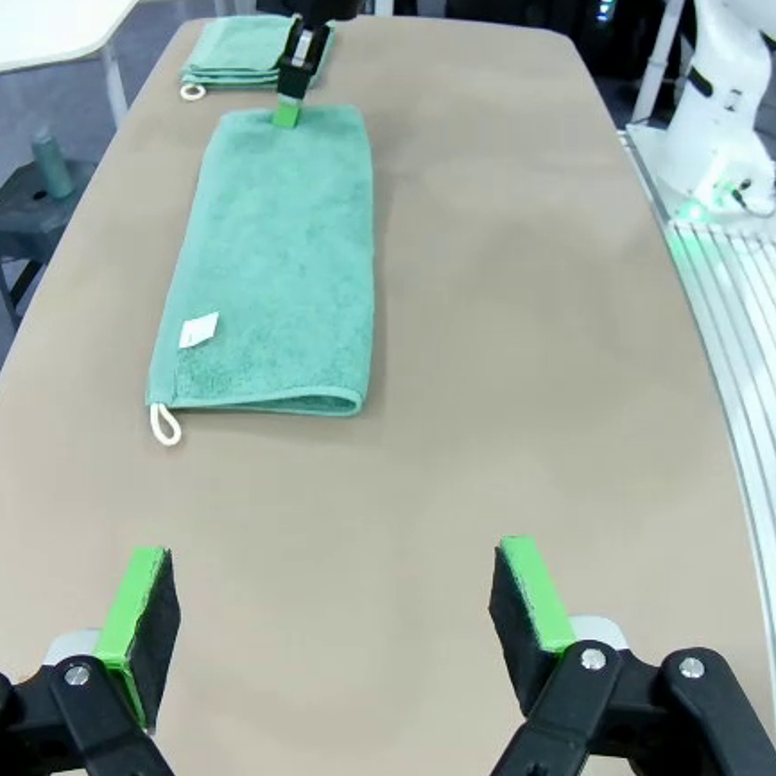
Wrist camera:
Please work out how wide the green towel @ (x=276, y=255) is. (in centimetres) Leave out the unit.
=> 17.1
Need depth of the white label @ (x=198, y=330) from the camera. (in centimetres) Leave out the unit.
=> 51.5
